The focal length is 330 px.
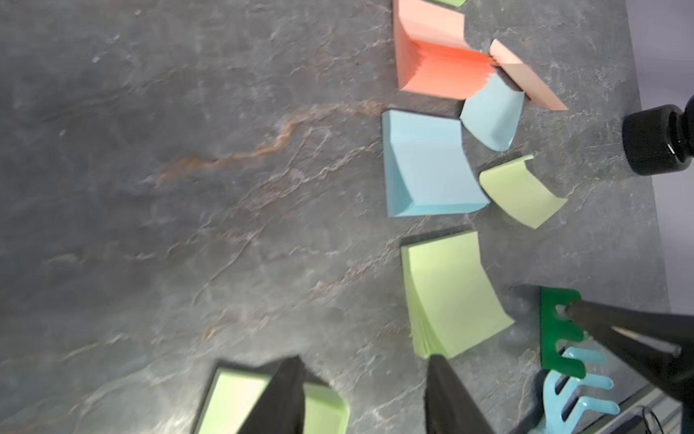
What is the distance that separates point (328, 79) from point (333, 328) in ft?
0.526

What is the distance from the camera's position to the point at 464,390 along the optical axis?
0.082m

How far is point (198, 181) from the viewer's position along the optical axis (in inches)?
7.38

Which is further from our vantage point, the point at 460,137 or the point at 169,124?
the point at 460,137

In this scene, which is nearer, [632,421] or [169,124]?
[169,124]

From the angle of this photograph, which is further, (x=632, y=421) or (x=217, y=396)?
(x=632, y=421)

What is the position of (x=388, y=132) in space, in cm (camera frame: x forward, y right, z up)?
(24.2, 3.2, 6.0)

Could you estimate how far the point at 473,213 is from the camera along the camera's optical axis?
29.2 centimetres

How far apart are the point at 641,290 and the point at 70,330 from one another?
23.51 inches

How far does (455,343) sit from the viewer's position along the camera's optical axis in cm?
23.2

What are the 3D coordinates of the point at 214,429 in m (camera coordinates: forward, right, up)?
(0.186, -0.070, -0.105)

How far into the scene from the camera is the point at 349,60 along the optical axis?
239mm

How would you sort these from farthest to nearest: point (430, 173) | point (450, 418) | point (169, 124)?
point (430, 173) → point (169, 124) → point (450, 418)

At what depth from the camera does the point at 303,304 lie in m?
0.213

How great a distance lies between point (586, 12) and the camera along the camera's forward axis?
43.1 centimetres

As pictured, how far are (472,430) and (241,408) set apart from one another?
16.0cm

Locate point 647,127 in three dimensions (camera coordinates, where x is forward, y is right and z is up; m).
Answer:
(0.431, 0.415, 0.117)

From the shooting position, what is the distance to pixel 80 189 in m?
0.163

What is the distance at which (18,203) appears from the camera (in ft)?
0.501

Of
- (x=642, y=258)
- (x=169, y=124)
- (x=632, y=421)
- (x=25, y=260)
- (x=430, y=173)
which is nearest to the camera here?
(x=25, y=260)

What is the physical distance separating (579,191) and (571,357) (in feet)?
0.581

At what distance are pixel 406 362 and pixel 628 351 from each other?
0.435 ft

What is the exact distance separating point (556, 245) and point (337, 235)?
10.40 inches
